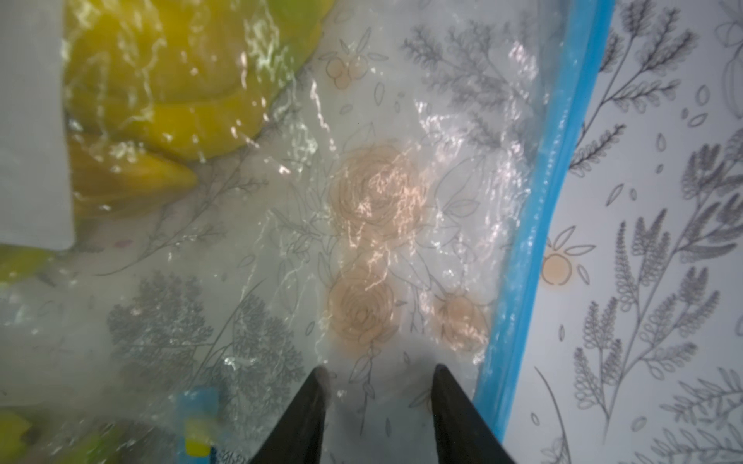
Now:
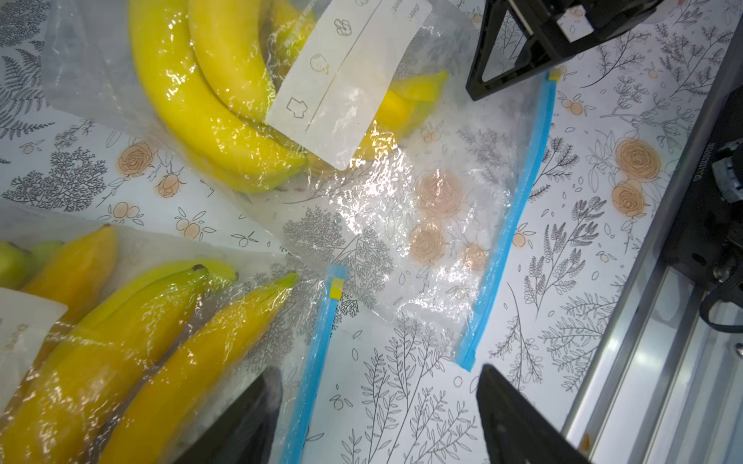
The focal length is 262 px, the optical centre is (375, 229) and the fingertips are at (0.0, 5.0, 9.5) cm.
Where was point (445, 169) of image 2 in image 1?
[385, 141]
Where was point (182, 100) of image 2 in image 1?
out of view
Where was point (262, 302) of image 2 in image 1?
out of view
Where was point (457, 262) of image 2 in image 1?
[427, 339]
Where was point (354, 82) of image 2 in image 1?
out of view
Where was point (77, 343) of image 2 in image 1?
out of view
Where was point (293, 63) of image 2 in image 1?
out of view
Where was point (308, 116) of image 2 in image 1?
out of view
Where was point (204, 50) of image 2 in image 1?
out of view
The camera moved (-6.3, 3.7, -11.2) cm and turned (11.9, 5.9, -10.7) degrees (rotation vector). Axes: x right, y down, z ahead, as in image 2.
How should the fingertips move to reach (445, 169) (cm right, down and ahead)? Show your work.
Same point in image 1: (385, 141)
Lens distortion: small
Without the rotation = (385, 141) rotated by (-11.9, -5.9, 10.7) degrees = (369, 199)
Shift in x = 369 − 445 = -76 px
Pixels from centre = 369 − 375 = -6 px
Depth = (focal length × move right − pixels from centre × move ahead) / shift = (262 × (-6.3) − (-6) × (-11.2)) / (-76) = (-1650.6 − 67.2) / (-76) = -1717.8 / (-76) = 22.6 cm
Right of the camera ≈ 6.1 cm
Down from the camera ≈ -4.9 cm
Offset = (right, down, depth) − fingertips = (6.1, -4.9, 22.6) − (0.0, 5.0, 9.5) = (6.1, -9.9, 13.1) cm
Is that point where the fingertips would close? no
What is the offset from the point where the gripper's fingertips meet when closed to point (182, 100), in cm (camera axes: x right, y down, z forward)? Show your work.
Same point in image 1: out of view, so can't triangulate
Estimated depth ≈ 14.7 cm
Right of the camera ≈ -10.9 cm
Down from the camera ≈ -6.9 cm
Offset = (right, down, depth) − fingertips = (-10.9, -6.9, 14.7) − (0.0, 5.0, 9.5) = (-10.9, -11.9, 5.2) cm
Is that point where the fingertips would close? no
